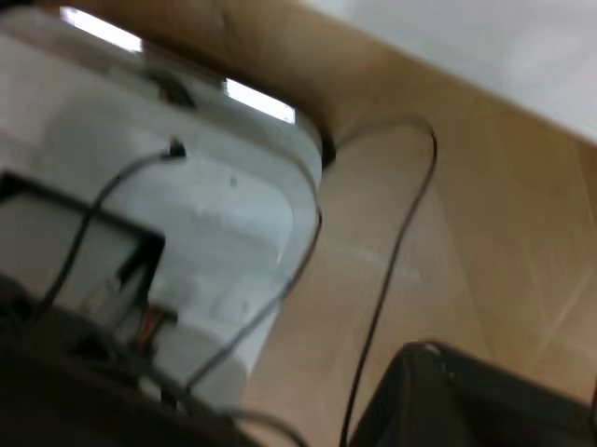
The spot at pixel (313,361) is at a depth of 131.2 cm.
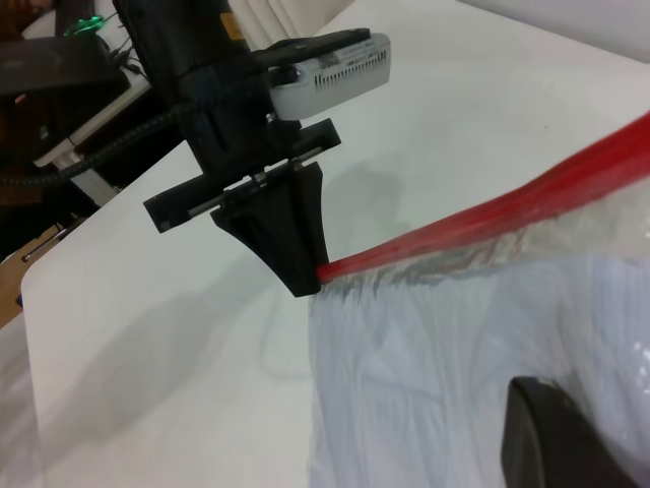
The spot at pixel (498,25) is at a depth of 59.8 cm.
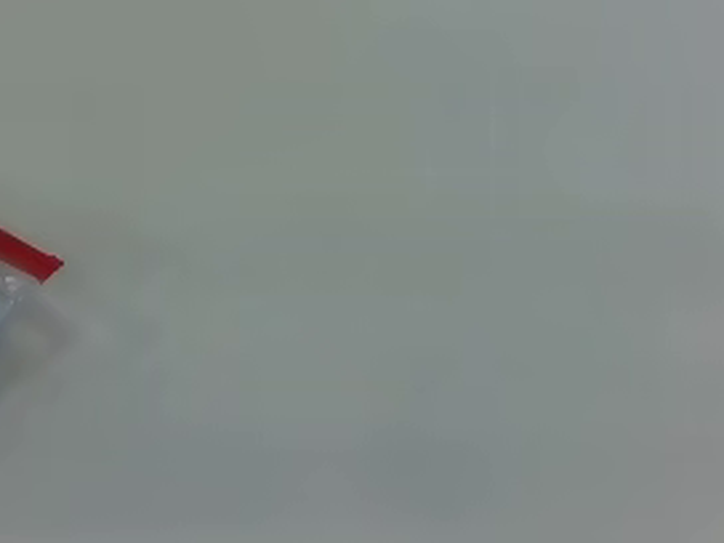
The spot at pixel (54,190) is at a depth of 55.6 cm.
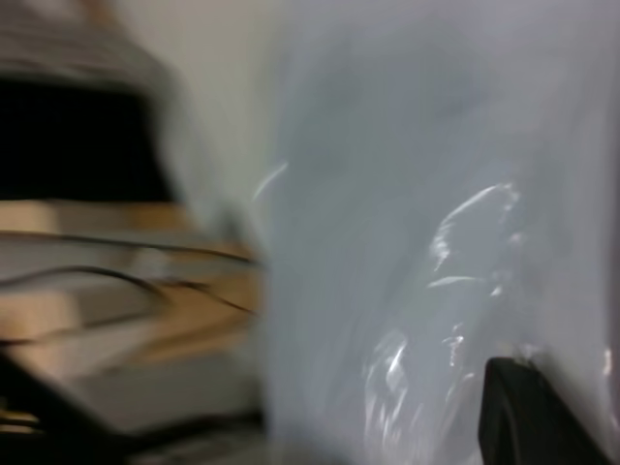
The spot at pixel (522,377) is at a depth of 11.1 cm.
